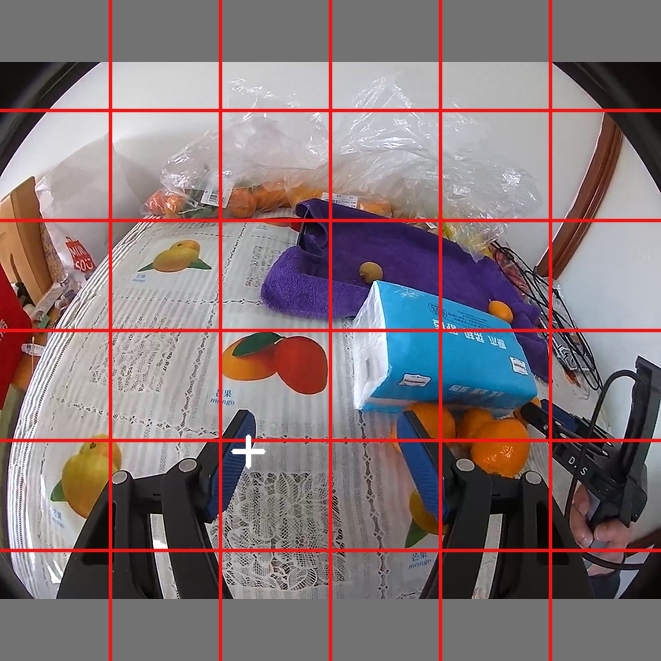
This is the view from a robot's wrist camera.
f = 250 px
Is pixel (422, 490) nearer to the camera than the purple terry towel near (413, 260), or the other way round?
Pixel (422, 490).
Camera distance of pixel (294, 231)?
32.4 centimetres.
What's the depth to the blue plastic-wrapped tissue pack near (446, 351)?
15.2 centimetres.
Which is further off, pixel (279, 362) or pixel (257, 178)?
Pixel (257, 178).
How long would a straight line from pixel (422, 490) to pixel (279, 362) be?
13.8 centimetres.
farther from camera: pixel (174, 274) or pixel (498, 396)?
Pixel (174, 274).
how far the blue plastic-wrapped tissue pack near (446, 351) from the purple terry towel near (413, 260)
23.2 centimetres.
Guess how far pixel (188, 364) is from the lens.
16.8 centimetres.
